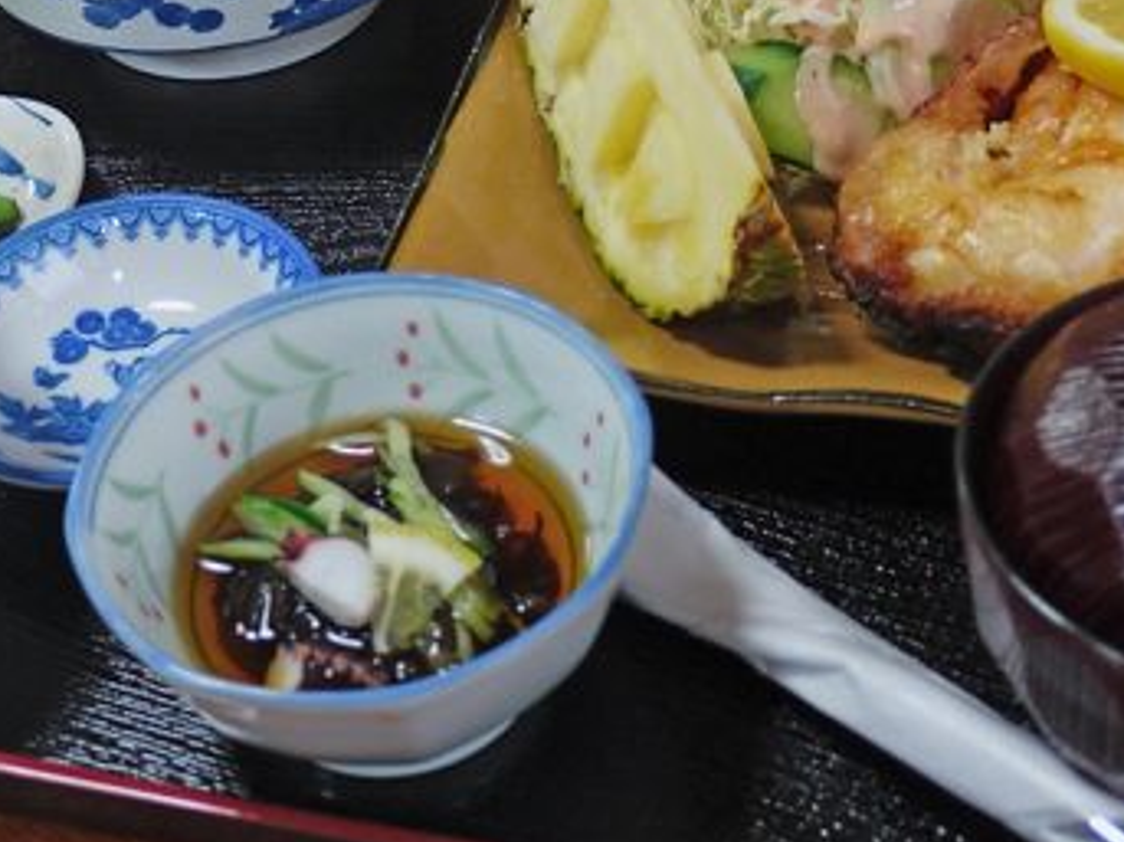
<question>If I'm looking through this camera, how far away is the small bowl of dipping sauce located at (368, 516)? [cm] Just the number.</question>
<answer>60.9</answer>
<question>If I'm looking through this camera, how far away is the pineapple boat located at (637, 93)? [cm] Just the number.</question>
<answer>68.6</answer>
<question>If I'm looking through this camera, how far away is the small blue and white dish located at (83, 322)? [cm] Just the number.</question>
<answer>69.9</answer>
